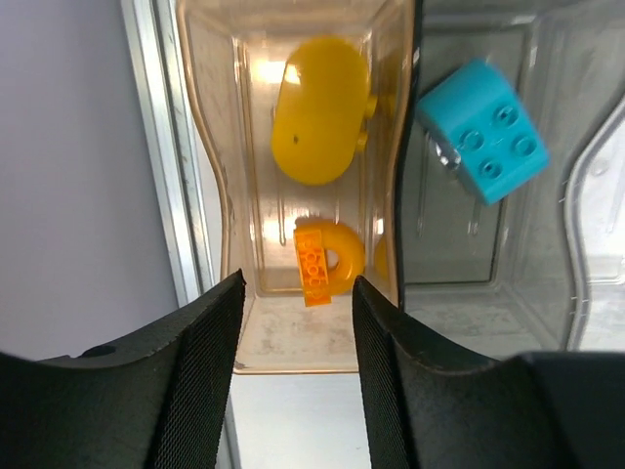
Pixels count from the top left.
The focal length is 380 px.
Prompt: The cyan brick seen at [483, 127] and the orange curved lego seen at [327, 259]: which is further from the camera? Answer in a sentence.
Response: The orange curved lego lies farther out.

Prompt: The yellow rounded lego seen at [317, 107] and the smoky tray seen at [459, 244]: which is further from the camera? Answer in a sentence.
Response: The smoky tray lies farther out.

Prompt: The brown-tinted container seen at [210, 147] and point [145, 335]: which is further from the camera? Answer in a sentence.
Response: The brown-tinted container seen at [210, 147] lies farther out.

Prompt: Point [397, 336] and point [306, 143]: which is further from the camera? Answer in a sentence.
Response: Point [306, 143] lies farther out.

